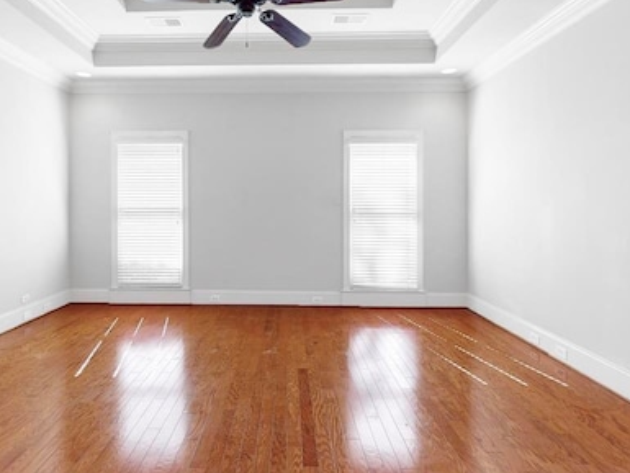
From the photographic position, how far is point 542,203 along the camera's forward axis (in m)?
4.82

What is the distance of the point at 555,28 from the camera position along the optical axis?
4.51 m

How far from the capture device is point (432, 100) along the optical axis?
21.8 ft

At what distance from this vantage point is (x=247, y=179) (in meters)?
6.61

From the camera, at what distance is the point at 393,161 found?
6679 mm

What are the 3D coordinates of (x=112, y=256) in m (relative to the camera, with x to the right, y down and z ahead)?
(-2.77, 0.26, 6.55)

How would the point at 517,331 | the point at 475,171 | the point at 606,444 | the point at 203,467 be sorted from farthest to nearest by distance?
the point at 475,171 > the point at 517,331 > the point at 606,444 > the point at 203,467

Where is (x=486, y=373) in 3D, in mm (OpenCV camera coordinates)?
(1350, 1087, 4110)

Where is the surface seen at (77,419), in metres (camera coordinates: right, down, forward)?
(-1.47, 1.13, 2.99)

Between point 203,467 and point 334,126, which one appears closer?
point 203,467

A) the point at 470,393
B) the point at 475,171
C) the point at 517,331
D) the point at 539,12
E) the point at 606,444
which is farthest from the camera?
the point at 475,171

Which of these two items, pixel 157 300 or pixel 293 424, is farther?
pixel 157 300

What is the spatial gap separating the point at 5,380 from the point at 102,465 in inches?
68.4

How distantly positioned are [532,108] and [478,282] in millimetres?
2314

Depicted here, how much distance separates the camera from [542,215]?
4825 mm

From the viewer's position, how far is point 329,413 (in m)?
3.21

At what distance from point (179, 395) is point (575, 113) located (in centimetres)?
386

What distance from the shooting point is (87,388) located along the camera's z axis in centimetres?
351

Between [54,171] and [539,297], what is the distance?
574 cm

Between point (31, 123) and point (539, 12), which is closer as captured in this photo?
point (539, 12)

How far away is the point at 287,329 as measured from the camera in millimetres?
5387

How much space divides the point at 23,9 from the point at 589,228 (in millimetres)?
5124

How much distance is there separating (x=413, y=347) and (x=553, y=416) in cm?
163
